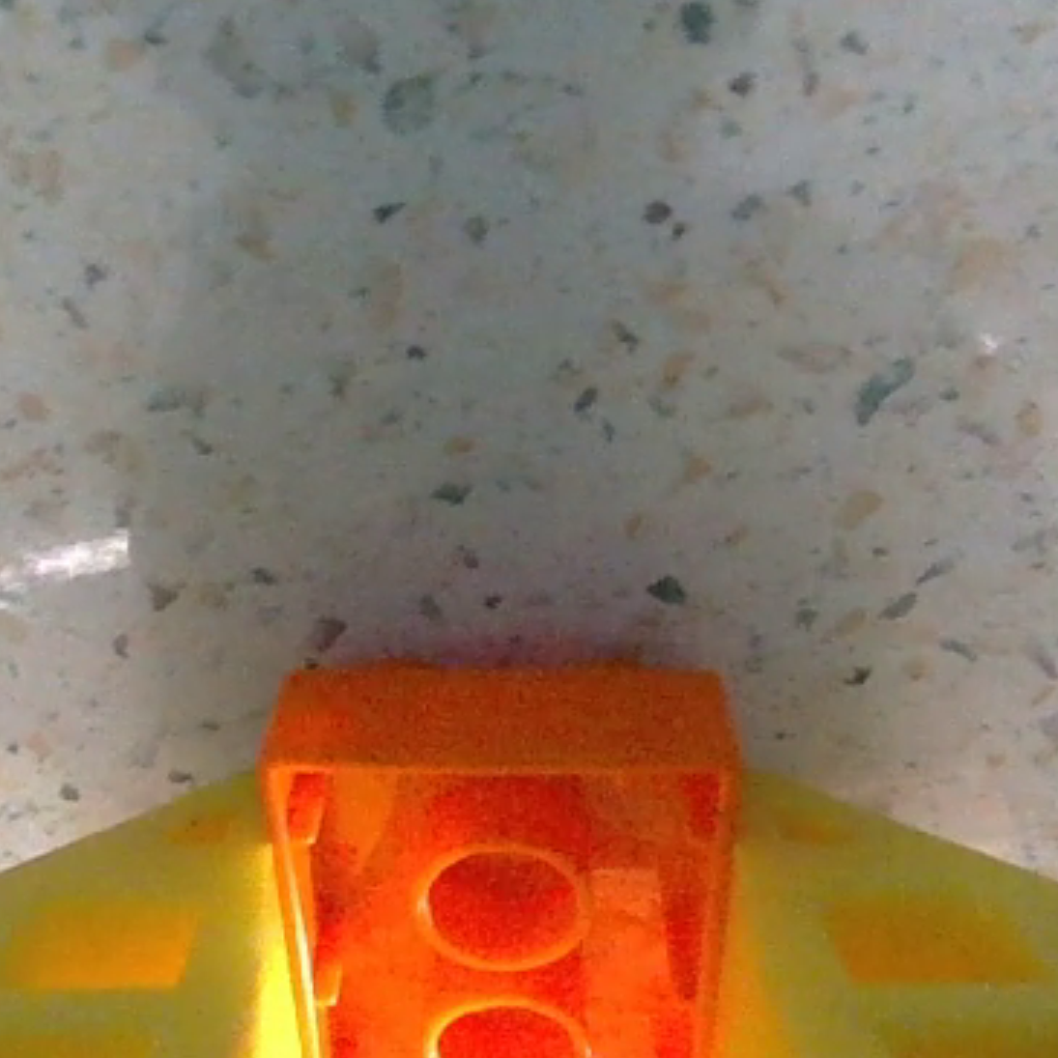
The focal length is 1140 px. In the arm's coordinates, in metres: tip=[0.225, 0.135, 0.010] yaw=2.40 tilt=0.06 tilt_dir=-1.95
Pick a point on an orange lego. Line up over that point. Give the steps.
Orange lego: at (502, 839)
Where the gripper would land: (508, 835)
Offset right in the picture ≈ 0.000 m
Offset up in the picture ≈ 0.009 m
Picture right, in the arm's axes = (cos(yaw), sin(yaw)) = (cos(2.40), sin(2.40)) = (-0.737, 0.675)
Picture up, in the arm's axes = (-sin(yaw), cos(yaw)) = (-0.675, -0.737)
Move = offset right · picture right + offset up · picture up = 0.000 · (-0.737, 0.675) + 0.009 · (-0.675, -0.737) = (-0.006, -0.007) m
Target = tip + move = (0.225, 0.135) + (-0.006, -0.007) = (0.219, 0.128) m
Length of the move = √((-0.006)² + (-0.007)²) = 0.009 m
Lined up already (within 0.02 m)? 0.009 < 0.02, so yes
